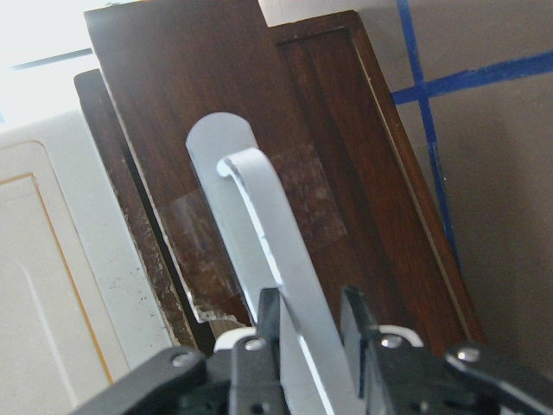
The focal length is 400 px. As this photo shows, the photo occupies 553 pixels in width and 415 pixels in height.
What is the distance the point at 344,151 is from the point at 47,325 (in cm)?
21.4

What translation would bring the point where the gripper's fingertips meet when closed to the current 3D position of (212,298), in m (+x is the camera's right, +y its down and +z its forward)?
(-0.042, 0.002, 0.017)

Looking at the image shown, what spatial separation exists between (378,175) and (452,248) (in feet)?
0.254

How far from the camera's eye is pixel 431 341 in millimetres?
285

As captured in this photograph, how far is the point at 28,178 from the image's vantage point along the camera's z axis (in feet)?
0.774

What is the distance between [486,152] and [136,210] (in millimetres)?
212

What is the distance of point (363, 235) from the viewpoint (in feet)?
0.921

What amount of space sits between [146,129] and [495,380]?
153 millimetres

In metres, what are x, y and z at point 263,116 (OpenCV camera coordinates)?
(-0.009, -0.041, 0.184)

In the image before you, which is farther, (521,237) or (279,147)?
(521,237)

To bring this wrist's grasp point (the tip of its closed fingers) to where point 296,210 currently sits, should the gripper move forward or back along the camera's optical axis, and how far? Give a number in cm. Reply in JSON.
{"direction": "forward", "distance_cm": 2.8}

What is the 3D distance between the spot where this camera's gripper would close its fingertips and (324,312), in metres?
0.017

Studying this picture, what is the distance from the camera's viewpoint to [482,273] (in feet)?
0.916

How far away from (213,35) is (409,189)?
0.584 ft

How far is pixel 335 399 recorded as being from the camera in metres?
0.140

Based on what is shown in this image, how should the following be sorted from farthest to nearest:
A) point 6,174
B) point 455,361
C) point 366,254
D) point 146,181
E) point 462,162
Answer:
point 366,254, point 462,162, point 6,174, point 146,181, point 455,361

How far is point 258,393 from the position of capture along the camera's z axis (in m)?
0.081

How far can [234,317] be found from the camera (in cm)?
17.8

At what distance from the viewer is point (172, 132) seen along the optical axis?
175 mm

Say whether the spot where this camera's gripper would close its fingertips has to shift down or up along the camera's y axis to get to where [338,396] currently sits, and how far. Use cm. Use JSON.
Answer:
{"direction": "down", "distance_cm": 2.7}

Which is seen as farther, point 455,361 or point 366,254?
point 366,254

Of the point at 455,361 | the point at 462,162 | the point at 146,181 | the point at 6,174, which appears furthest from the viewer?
the point at 462,162

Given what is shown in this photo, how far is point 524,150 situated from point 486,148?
25mm

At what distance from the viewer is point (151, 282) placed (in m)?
0.240

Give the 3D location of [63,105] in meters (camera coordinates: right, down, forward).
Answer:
(-0.135, -0.062, 0.247)

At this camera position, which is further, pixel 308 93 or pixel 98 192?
pixel 308 93

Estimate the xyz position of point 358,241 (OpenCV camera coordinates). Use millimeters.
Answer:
(51, 25, 279)
